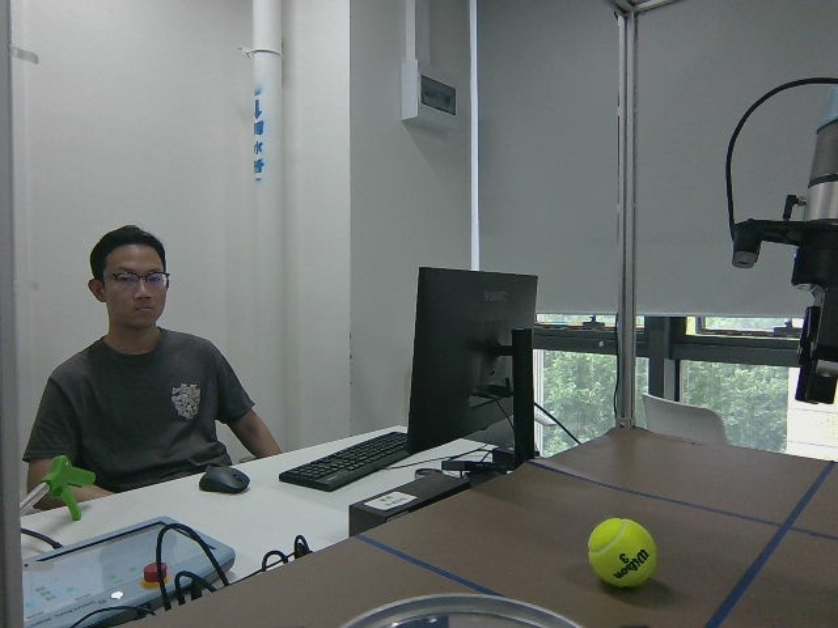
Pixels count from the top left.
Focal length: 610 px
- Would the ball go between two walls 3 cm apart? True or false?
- false
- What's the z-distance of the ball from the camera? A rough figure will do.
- 62 cm
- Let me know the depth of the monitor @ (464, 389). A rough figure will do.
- 115 cm
